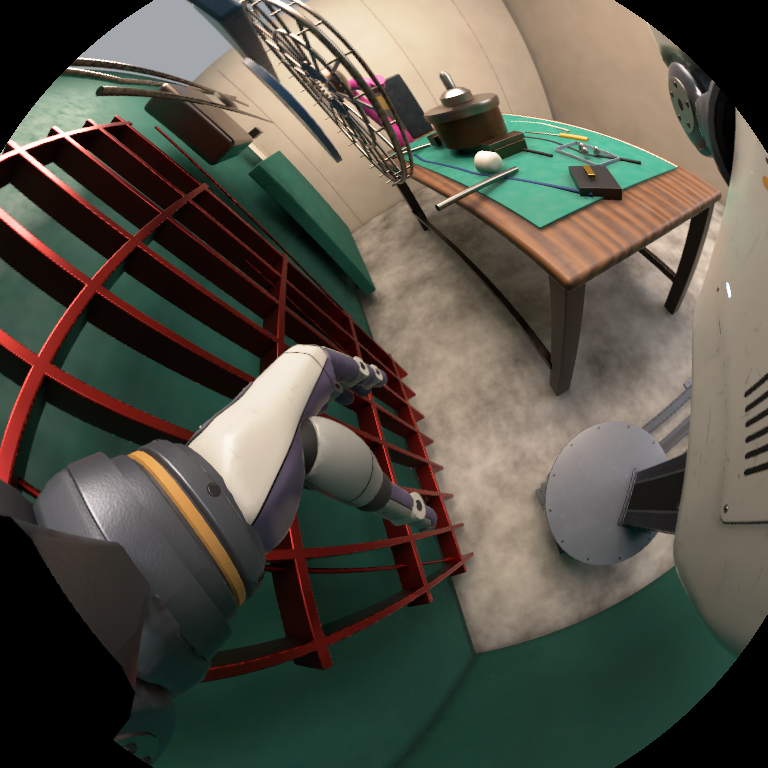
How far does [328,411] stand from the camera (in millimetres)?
817

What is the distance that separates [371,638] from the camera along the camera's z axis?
41.9 centimetres

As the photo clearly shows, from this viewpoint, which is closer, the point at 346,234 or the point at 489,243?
the point at 489,243

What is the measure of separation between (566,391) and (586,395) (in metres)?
0.095

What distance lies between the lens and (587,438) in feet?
2.179

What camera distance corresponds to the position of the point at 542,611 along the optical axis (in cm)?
64.9

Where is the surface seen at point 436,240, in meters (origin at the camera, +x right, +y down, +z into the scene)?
(0.395, -1.079, 1.807)

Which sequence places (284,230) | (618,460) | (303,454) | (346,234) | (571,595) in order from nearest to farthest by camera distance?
(303,454) → (618,460) → (571,595) → (284,230) → (346,234)

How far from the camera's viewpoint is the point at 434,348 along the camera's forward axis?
1.429m

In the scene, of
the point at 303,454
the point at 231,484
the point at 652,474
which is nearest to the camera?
the point at 231,484

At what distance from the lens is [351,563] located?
0.536m

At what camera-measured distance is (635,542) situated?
443 millimetres

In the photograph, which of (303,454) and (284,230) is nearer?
(303,454)

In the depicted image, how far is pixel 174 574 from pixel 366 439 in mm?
621

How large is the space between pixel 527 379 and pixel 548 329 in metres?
0.288

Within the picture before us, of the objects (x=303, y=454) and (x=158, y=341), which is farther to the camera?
(x=158, y=341)

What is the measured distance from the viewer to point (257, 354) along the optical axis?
510 millimetres

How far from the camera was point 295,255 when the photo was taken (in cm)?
122.7

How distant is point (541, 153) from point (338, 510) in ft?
4.382

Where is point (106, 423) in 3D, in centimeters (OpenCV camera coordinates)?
(-29.8, 4.2, 17.7)

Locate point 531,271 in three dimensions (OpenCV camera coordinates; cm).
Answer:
(84.0, -64.1, 128.7)

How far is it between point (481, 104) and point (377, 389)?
118.7cm

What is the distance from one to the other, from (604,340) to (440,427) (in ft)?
2.960
